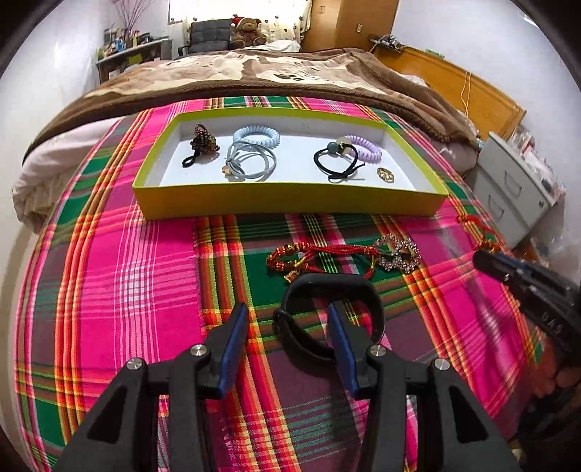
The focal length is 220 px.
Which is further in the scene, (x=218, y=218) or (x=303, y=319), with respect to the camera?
(x=218, y=218)

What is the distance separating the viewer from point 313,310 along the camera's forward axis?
5.18 inches

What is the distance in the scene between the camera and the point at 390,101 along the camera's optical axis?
486 millimetres

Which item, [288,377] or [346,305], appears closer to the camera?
[288,377]

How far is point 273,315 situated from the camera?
11.6 cm

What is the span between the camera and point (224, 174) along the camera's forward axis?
19.0 centimetres

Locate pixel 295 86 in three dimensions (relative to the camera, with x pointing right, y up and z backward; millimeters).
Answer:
(20, 399, -439)

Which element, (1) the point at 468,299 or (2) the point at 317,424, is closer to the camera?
(2) the point at 317,424

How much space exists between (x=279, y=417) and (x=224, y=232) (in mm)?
125

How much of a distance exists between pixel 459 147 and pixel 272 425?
3.068 feet

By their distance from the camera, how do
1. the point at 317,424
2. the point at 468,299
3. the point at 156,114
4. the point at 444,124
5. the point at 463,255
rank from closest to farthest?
the point at 317,424, the point at 468,299, the point at 463,255, the point at 156,114, the point at 444,124

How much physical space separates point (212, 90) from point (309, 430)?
58.4 cm

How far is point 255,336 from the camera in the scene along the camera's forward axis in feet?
0.389

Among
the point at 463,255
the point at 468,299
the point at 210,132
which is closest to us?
the point at 468,299

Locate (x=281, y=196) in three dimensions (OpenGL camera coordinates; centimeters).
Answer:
(-0.4, 3.7, -15.3)

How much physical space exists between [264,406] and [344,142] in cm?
25.4

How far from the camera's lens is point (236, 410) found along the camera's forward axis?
0.303ft

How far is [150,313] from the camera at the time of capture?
0.376ft

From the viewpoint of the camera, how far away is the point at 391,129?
9.67 inches

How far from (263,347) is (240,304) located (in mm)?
28

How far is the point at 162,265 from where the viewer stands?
0.134m

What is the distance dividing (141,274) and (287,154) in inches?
7.04

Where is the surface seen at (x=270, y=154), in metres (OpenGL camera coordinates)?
(-0.017, 0.099, -0.215)
